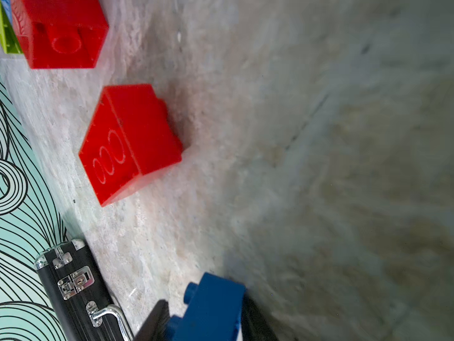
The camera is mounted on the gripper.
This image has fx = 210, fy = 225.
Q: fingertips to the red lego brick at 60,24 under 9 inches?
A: Yes.
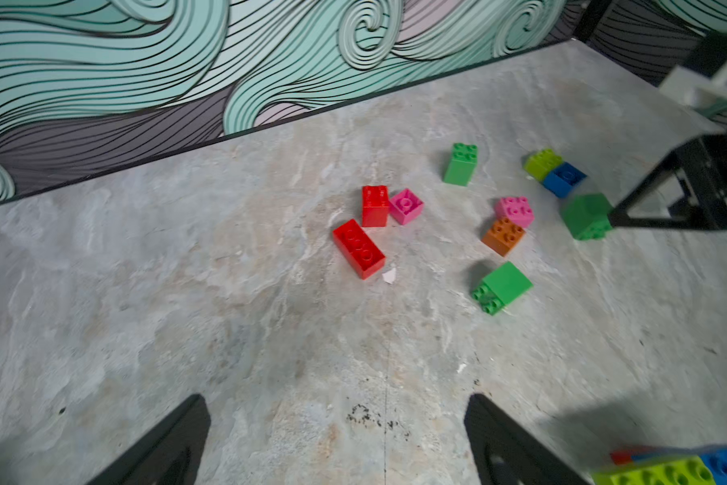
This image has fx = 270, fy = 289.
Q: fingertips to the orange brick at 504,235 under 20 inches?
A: Yes.
